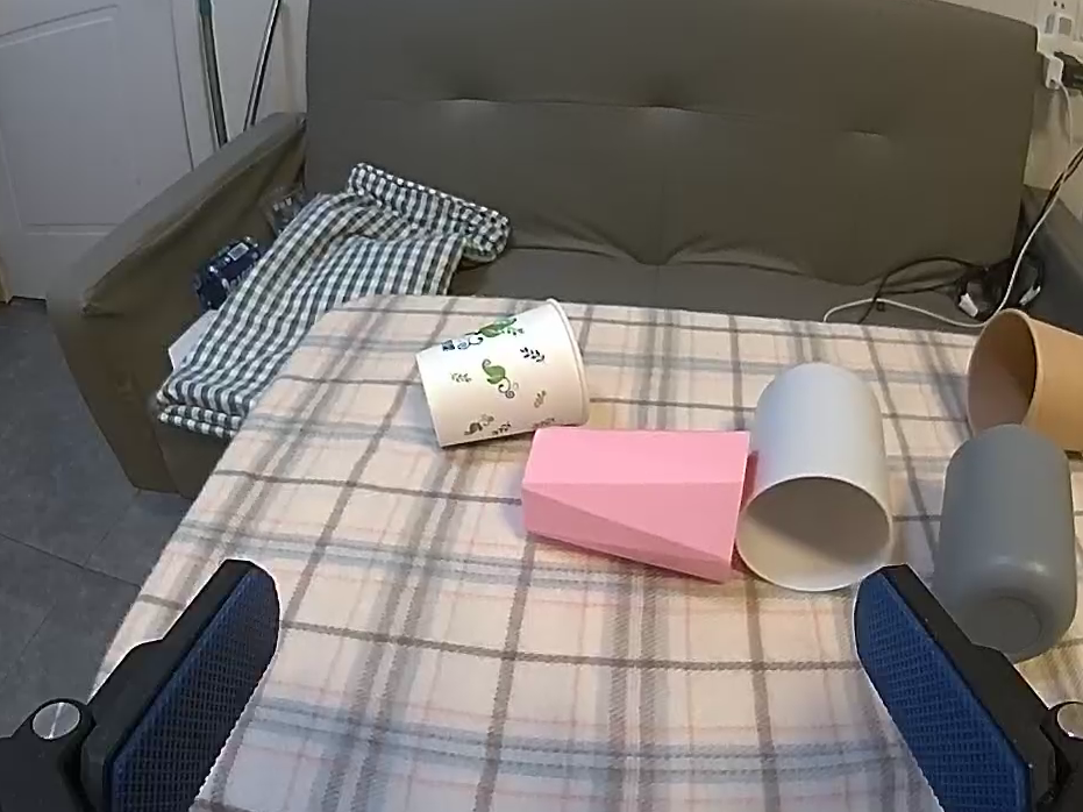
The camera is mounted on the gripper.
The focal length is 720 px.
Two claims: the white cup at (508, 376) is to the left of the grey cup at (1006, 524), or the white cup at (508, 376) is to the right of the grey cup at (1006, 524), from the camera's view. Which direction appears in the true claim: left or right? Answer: Left
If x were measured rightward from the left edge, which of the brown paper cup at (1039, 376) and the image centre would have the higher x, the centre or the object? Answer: The object
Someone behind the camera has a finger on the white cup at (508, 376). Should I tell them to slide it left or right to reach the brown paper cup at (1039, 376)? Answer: Right
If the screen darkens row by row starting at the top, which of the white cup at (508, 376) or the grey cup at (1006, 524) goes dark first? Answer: The white cup
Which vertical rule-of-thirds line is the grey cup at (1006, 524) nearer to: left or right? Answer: Right
